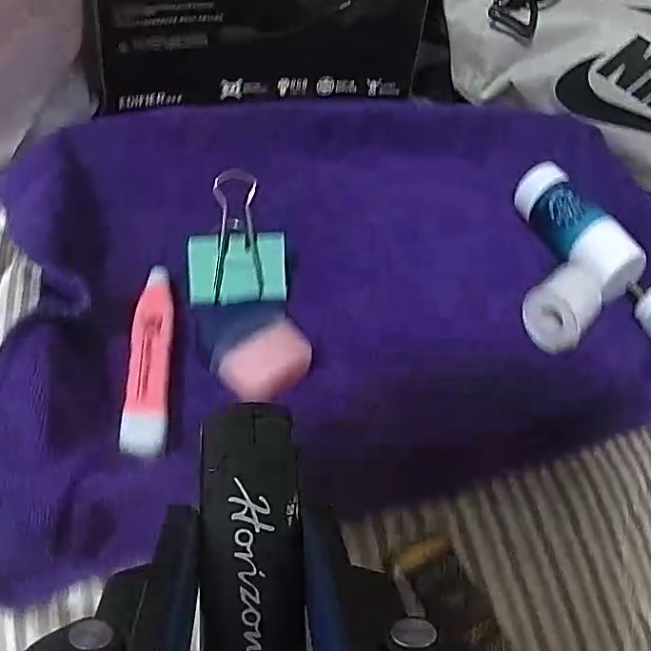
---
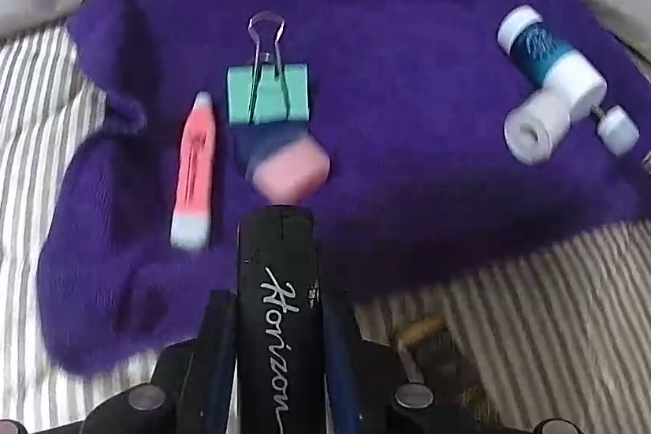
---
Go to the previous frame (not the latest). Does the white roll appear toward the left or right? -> Right
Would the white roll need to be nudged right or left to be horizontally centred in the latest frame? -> Left
